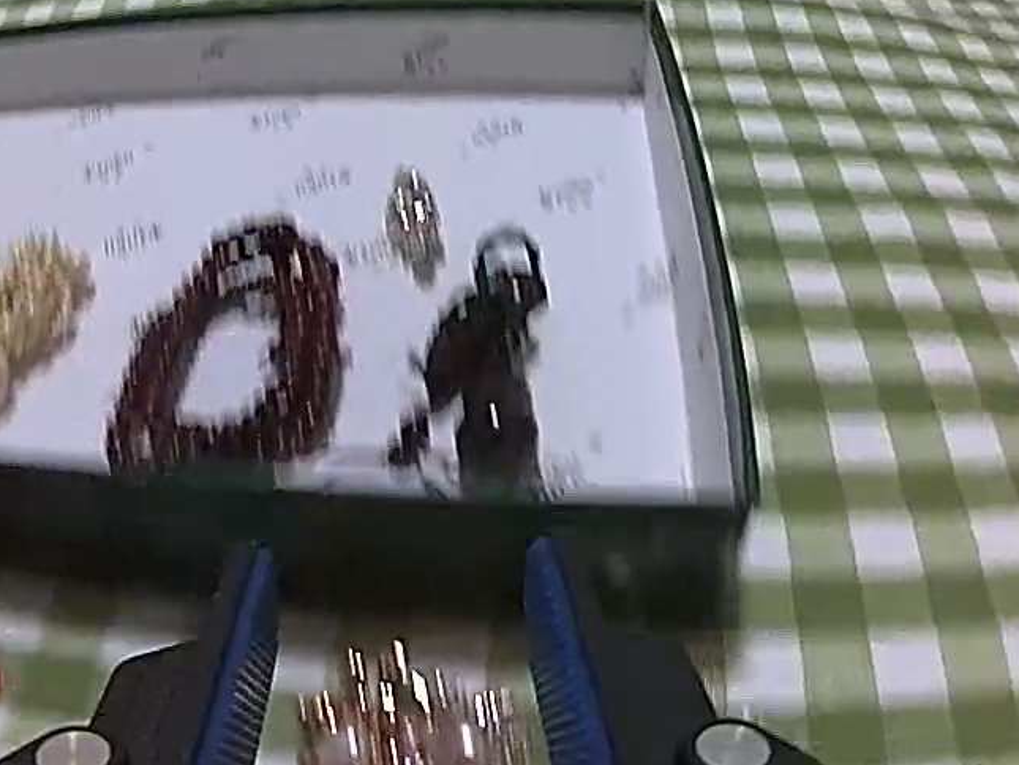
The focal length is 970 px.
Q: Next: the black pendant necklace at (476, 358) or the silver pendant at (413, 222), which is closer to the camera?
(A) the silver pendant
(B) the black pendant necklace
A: (B)
